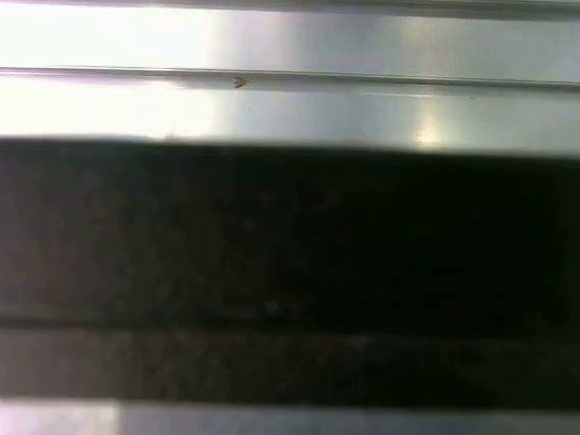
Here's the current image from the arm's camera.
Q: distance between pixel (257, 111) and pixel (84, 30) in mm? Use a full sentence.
Pixel (84, 30) lies at a distance from pixel (257, 111) of about 93mm.

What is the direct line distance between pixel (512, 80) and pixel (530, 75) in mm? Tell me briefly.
Straight-line distance, pixel (512, 80) to pixel (530, 75): 9mm.

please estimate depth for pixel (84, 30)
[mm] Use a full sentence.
From where the picture was taken, pixel (84, 30) is about 195mm away.

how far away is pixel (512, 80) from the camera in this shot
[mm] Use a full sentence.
Pixel (512, 80) appears at a camera distance of 205mm.

